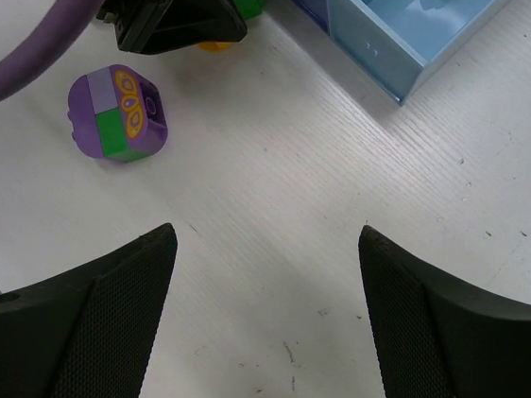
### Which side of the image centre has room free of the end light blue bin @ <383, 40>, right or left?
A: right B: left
B: left

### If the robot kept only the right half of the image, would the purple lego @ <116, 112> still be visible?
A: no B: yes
A: no

